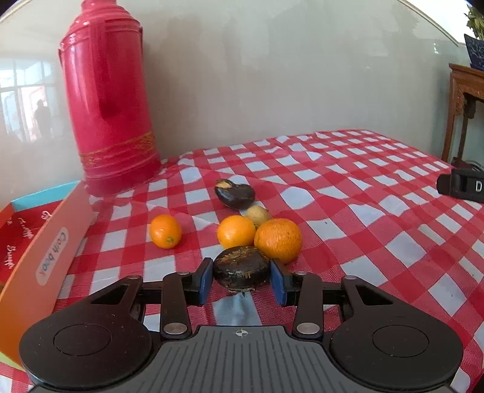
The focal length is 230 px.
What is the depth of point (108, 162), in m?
0.30
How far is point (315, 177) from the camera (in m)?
0.32
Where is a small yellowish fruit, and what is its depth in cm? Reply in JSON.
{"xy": [257, 214], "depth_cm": 20.8}
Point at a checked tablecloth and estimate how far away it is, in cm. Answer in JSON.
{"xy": [363, 212], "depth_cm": 22.1}
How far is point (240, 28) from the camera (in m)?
0.38
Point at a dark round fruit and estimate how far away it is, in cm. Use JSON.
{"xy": [241, 269], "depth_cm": 13.3}
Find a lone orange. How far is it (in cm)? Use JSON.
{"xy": [165, 231], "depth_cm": 19.7}
